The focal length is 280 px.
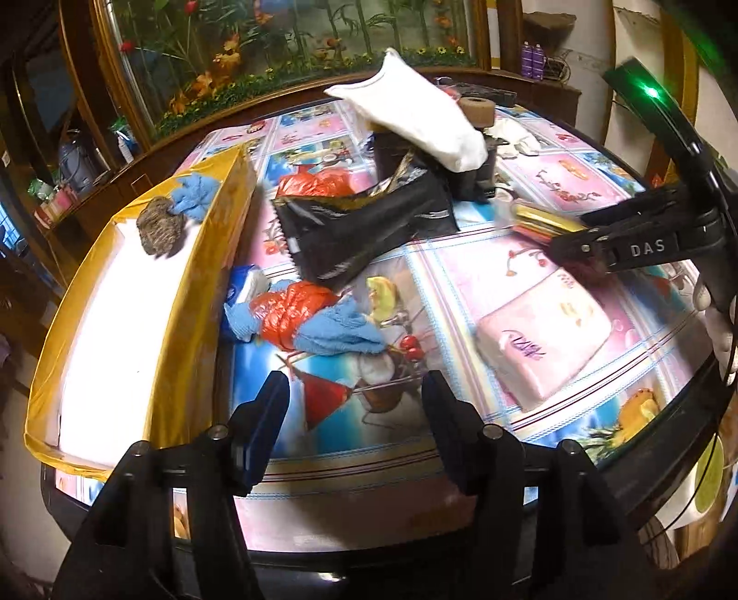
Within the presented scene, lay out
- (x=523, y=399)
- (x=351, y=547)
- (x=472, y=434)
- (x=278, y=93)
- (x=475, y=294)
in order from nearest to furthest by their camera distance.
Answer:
(x=472, y=434)
(x=351, y=547)
(x=523, y=399)
(x=475, y=294)
(x=278, y=93)

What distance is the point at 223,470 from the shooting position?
0.06 m

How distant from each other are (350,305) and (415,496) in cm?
11.1

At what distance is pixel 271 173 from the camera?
341mm

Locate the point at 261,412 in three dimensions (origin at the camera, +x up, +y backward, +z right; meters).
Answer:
(-0.036, -0.087, -0.031)

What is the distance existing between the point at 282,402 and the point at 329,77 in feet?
4.83

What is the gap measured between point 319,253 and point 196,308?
85mm

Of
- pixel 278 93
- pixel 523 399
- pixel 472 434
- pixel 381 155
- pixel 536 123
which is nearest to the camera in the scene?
pixel 472 434

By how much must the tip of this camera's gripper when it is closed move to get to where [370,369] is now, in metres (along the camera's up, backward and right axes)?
(-0.001, -0.025, 0.009)

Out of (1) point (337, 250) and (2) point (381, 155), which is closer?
(1) point (337, 250)

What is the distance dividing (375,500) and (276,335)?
10.6cm

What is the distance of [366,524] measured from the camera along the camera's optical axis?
10.4 cm

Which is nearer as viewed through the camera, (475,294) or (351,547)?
(351,547)

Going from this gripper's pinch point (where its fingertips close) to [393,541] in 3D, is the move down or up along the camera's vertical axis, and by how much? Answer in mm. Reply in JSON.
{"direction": "down", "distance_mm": 75}

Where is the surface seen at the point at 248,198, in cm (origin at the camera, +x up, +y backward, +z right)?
(10.1, -24.6, -10.2)

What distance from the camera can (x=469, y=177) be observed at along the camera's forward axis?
0.719ft

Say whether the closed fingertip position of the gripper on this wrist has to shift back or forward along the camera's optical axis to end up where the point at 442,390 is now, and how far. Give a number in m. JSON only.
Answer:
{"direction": "back", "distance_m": 0.034}

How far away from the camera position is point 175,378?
10.6cm

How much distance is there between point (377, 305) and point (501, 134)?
289 millimetres

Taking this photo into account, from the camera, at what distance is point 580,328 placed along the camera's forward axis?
0.12 m

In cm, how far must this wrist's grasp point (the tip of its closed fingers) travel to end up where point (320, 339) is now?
3.6

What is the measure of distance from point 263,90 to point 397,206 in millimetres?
1353

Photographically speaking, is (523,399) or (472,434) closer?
(472,434)

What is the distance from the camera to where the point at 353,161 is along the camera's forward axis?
0.32m

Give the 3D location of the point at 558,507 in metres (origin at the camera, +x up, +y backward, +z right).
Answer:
(-0.050, -0.043, 0.050)

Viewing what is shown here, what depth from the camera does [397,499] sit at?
110 mm

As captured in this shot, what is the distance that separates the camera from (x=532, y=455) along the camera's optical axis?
0.06 m
